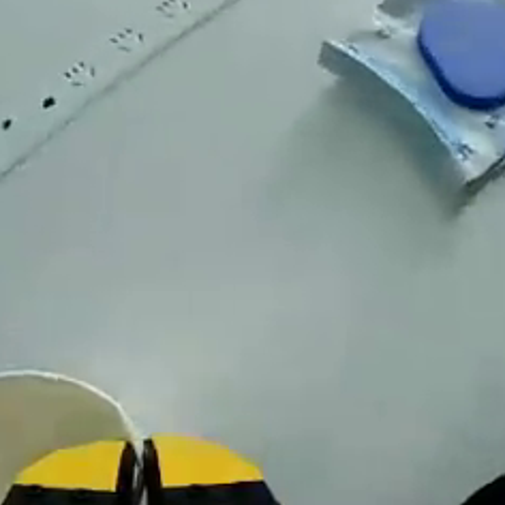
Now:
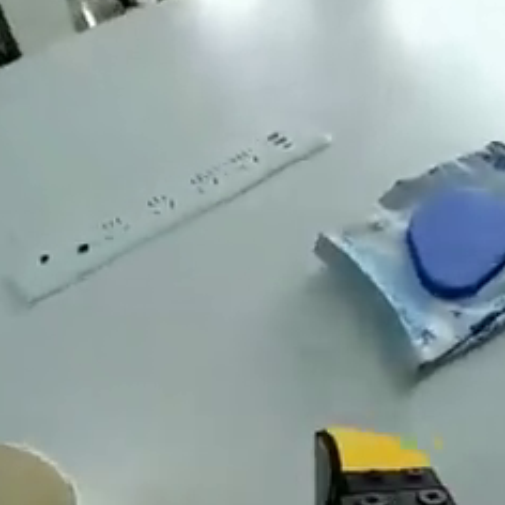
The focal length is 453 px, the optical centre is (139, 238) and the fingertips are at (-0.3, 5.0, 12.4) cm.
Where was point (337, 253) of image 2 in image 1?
[349, 62]
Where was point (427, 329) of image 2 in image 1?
[464, 143]
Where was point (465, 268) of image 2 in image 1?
[489, 78]
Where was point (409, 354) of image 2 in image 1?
[451, 170]
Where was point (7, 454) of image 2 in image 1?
[19, 385]
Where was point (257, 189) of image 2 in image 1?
[234, 8]
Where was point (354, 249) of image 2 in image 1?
[366, 58]
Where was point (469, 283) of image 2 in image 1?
[496, 94]
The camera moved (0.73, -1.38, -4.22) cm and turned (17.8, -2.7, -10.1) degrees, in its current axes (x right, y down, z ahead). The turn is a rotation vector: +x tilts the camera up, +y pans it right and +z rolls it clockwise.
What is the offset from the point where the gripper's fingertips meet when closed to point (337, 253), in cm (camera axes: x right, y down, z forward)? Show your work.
In image 1: (349, 62)
Lens distortion: too large to triangulate
Depth by eye ≈ 25.6 cm
Right of the camera ≈ 12.0 cm
Down from the camera ≈ 0.9 cm
From the fingertips = (right, down, depth) − fingertips = (12.0, 0.9, 25.6) − (-0.3, 5.0, 12.4) = (12.3, -4.1, 13.2) cm
Between the fingers? no
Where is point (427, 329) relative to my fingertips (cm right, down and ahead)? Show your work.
In image 1: (464, 143)
Lens distortion: too large to triangulate
Depth by eye ≈ 21.4 cm
Right of the camera ≈ 16.2 cm
Down from the camera ≈ 5.1 cm
From the fingertips = (right, down, depth) − fingertips = (16.2, 5.1, 21.4) − (-0.3, 5.0, 12.4) = (16.5, 0.1, 9.0) cm
Between the fingers? no
